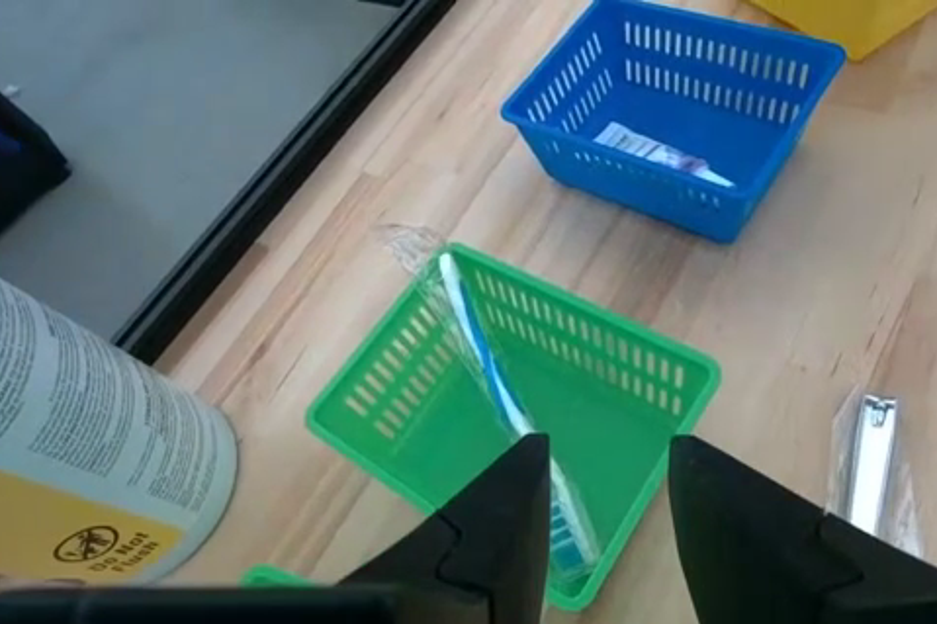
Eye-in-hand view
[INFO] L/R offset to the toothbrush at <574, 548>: 0.2 cm to the left
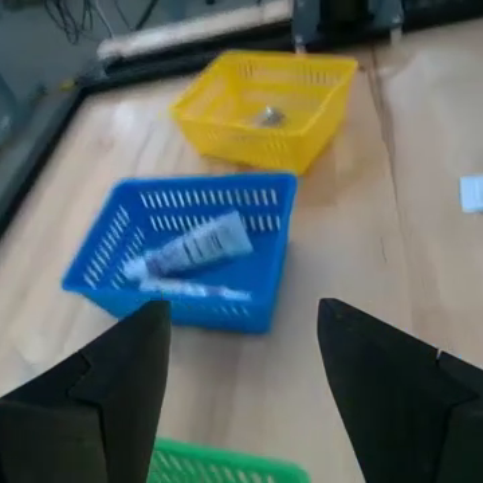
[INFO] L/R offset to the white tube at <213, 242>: 0.6 cm to the left
